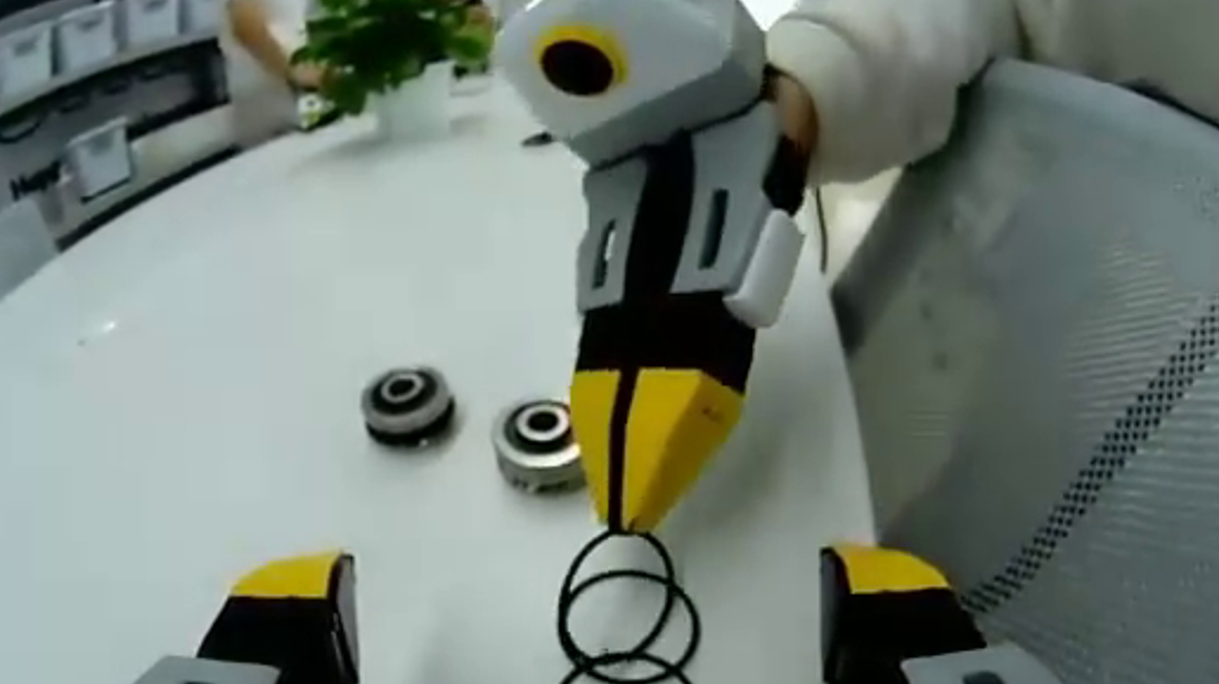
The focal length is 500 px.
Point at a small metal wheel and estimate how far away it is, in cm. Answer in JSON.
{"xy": [536, 450], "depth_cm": 18.3}
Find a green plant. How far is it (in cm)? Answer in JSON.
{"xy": [384, 36], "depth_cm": 64.6}
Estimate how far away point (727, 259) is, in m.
0.132
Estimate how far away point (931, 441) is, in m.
0.194
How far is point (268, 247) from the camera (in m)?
0.419
